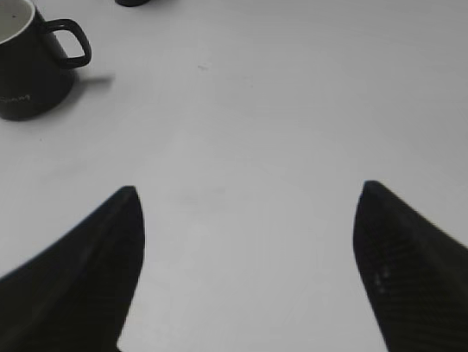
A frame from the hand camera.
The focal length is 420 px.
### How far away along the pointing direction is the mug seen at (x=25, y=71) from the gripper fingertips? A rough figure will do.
0.28 m

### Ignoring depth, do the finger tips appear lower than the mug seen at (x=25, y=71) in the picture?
Yes

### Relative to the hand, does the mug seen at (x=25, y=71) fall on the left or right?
Left

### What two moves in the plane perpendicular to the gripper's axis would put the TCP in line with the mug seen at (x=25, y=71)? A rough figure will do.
0.20 m to the left and 0.04 m down

